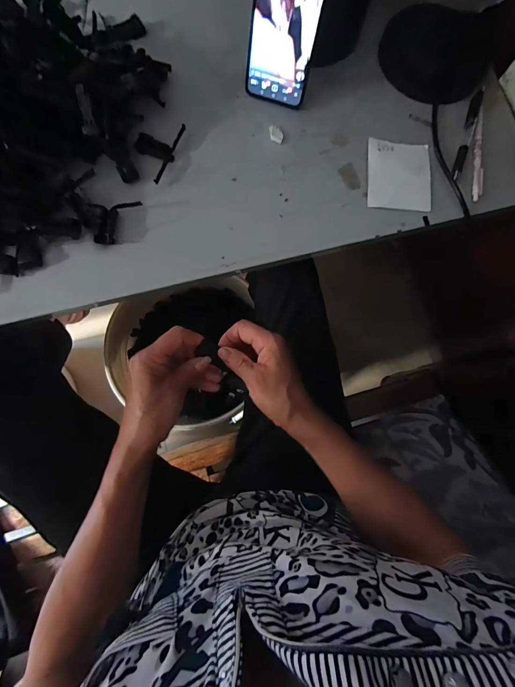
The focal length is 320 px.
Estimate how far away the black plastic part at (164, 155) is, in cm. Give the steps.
Edges: (184, 123), (154, 183)
Physical size parallel to the image plane ≈ 8.2 cm
Size in the image = √((184 - 154)² + (183 - 123)²) = 67 px
Distance = focal length × physical size / size in the image = 320 × 8.2 / 67 = 39.2 cm
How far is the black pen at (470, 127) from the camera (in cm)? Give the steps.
Edges: (480, 86), (455, 181)
Physical size parallel to the image plane ≈ 12.8 cm
Size in the image = √((480 - 455)² + (181 - 86)²) = 98 px
Distance = focal length × physical size / size in the image = 320 × 12.8 / 98 = 41.8 cm
